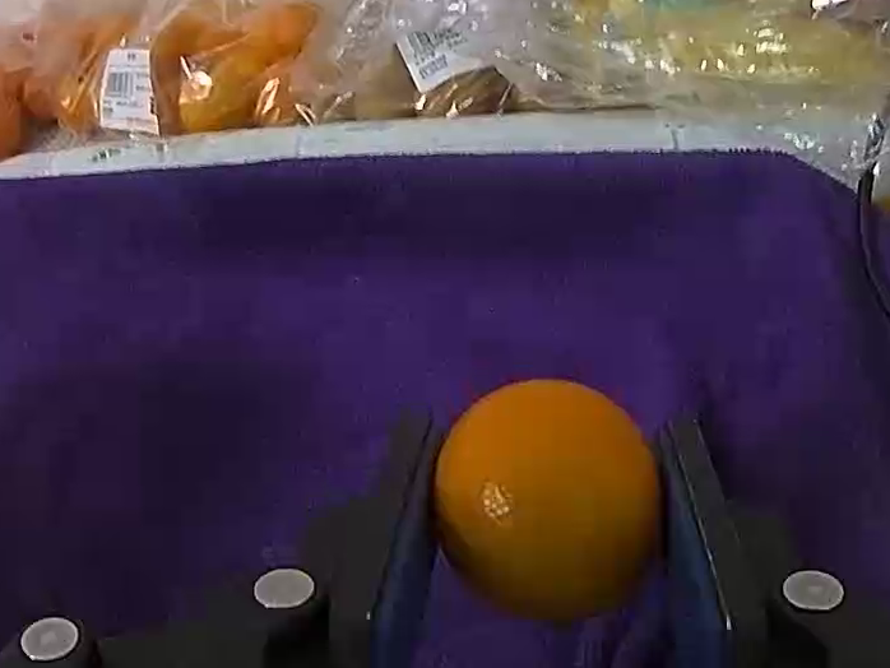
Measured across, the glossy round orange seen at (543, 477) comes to 1.2 inches.
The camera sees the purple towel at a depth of 8.7 inches.
